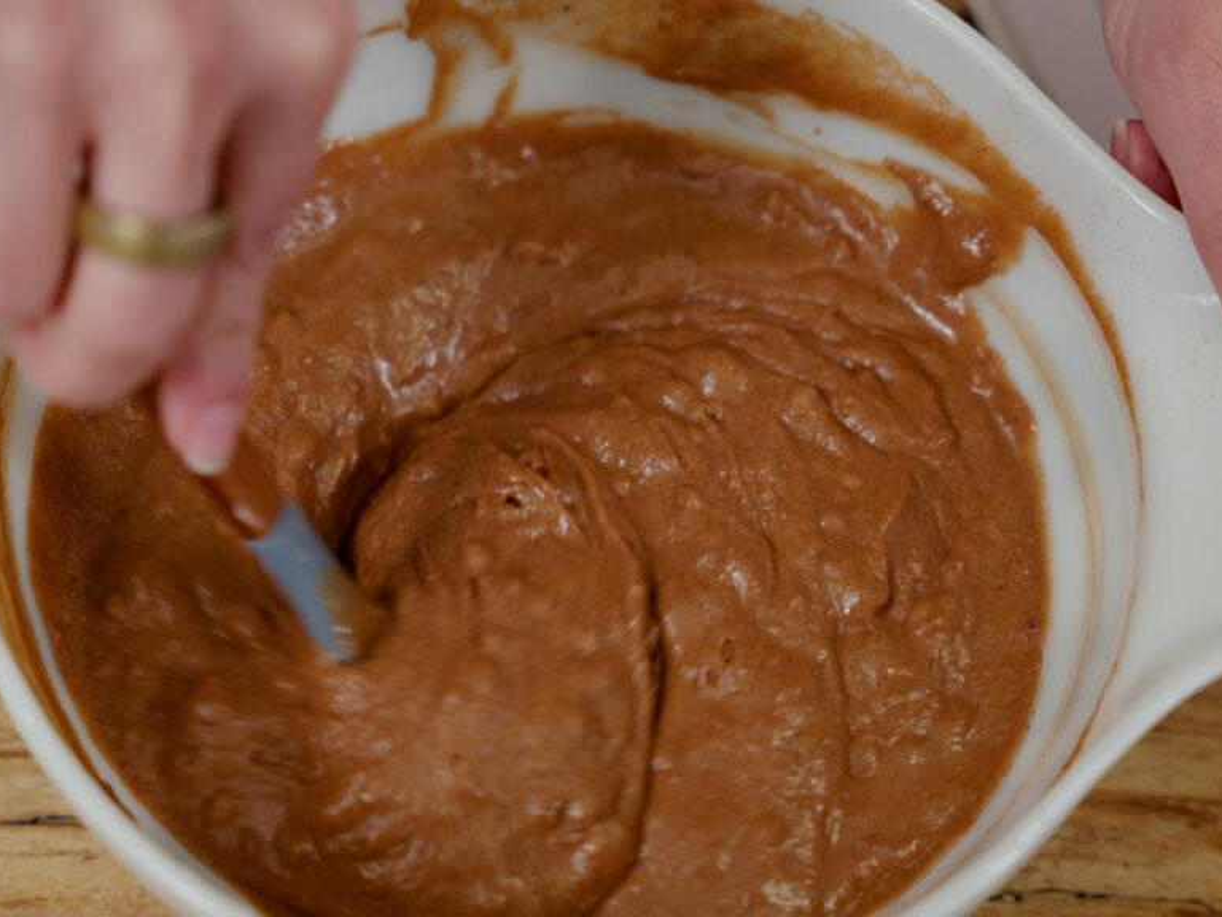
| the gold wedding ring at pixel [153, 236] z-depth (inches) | 10.7 |
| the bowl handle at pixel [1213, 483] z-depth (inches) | 13.9 |
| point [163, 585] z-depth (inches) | 15.0 |
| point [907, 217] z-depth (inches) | 16.8 |
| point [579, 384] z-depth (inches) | 16.6 |
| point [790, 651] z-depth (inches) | 15.2 |
